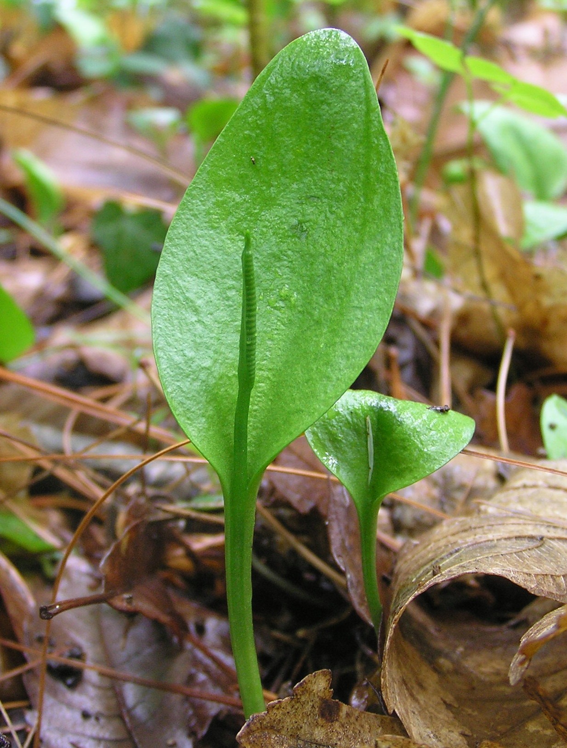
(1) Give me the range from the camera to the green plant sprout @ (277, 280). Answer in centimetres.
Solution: Close to 16 centimetres.
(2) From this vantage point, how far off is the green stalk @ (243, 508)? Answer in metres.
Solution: That's 0.16 metres.
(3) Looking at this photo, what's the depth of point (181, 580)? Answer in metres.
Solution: 0.21 metres from the camera.
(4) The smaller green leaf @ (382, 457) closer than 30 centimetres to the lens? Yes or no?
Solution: yes
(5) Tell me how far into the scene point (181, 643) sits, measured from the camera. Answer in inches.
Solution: About 8 inches.
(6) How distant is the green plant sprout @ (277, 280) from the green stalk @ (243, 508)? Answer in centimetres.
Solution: roughly 4 centimetres
